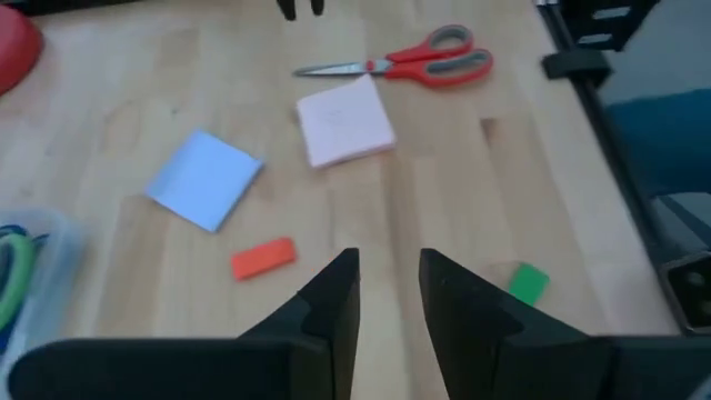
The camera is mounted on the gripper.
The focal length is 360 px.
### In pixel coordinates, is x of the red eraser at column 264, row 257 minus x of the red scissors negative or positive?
negative

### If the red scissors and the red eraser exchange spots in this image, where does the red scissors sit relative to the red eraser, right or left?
left

